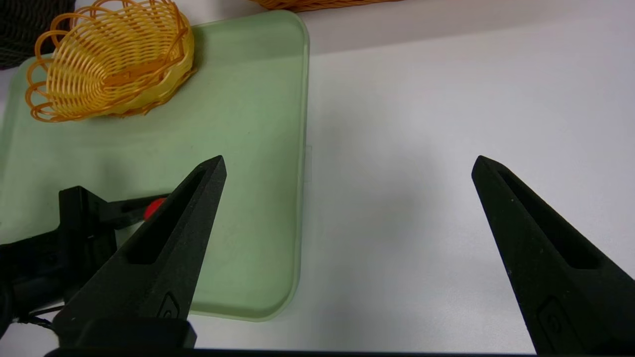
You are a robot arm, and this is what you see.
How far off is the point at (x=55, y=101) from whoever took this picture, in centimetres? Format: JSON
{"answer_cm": 31.6}

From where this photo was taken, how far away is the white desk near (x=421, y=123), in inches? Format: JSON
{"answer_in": 9.8}

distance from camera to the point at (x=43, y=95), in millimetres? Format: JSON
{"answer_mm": 315}

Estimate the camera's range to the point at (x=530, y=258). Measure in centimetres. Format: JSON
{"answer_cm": 8.0}

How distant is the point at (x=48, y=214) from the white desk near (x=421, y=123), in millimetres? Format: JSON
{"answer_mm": 390}

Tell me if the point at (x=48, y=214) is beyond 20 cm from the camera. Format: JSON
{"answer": true}

